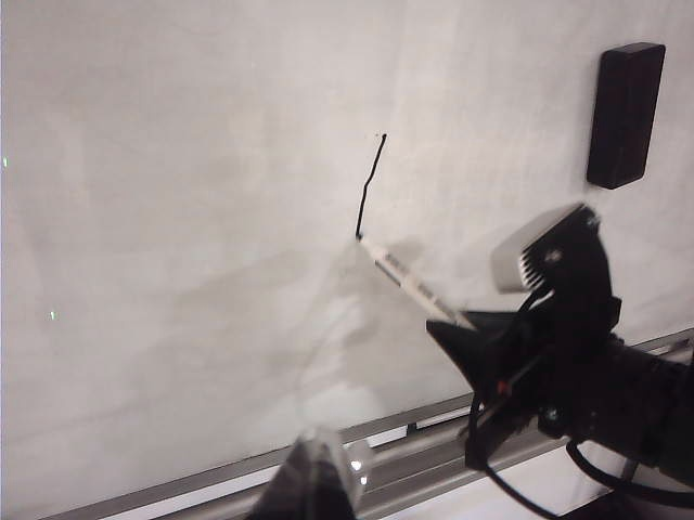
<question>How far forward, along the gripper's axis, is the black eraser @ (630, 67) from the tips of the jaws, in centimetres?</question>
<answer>Close to 29.8 centimetres.</answer>
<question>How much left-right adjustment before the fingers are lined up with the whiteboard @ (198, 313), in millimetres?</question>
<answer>I'd say 103 millimetres to the left.</answer>
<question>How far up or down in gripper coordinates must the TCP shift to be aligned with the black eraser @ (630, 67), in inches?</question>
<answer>It's 5.2 inches up in the gripper's frame.</answer>
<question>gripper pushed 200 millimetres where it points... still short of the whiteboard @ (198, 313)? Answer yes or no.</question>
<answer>no</answer>
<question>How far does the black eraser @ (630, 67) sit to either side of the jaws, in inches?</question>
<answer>Roughly 9.4 inches to the right.</answer>
